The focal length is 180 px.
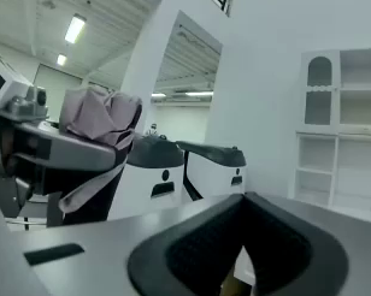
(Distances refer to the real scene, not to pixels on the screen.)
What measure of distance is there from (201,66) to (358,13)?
3240 millimetres

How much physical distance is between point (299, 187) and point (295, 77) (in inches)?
38.43

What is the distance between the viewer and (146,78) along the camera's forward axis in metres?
1.64

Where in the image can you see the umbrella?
(100, 113)

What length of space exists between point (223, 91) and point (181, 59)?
6.864 feet

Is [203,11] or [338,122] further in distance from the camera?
[203,11]

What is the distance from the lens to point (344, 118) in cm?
102.3

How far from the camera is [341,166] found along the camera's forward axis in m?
1.05

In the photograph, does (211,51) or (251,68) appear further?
(211,51)

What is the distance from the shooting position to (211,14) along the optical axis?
2.02m

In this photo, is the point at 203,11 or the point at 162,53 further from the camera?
the point at 203,11

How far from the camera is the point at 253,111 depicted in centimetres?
170.8

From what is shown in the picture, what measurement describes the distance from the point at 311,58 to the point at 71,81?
7.77 meters

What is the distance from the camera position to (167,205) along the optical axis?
39.25 inches

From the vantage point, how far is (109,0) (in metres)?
2.08

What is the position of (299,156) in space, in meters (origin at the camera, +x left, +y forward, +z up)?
(-0.804, 1.155, -0.097)

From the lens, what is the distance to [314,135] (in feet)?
3.36

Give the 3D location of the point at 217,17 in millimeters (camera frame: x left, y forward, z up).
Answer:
(-354, 2086, 1795)
